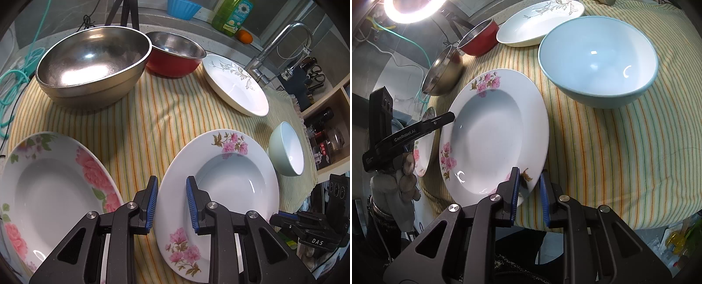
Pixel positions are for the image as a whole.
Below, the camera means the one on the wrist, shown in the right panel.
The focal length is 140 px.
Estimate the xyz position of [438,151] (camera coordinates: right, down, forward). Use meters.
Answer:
(-0.183, 0.026, 0.234)

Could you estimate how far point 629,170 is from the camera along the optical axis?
0.334 ft

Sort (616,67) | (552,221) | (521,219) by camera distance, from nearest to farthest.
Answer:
(552,221)
(616,67)
(521,219)

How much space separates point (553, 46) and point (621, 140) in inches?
4.52

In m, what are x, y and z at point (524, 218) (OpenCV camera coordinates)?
(-0.004, 0.096, 0.142)

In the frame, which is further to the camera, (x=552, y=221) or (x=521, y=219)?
(x=521, y=219)

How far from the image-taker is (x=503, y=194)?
0.280 ft

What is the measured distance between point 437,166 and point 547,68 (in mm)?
301

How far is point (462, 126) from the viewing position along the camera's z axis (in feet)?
0.671

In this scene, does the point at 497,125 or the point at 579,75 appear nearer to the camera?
the point at 579,75

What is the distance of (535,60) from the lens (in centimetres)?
18.0

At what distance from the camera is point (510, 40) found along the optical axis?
20.2 cm

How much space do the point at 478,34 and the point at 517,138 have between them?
0.223m

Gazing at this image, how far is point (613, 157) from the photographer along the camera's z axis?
0.369ft

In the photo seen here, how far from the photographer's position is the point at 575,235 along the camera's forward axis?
48mm

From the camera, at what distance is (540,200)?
0.453 feet

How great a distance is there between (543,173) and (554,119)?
0.065 metres
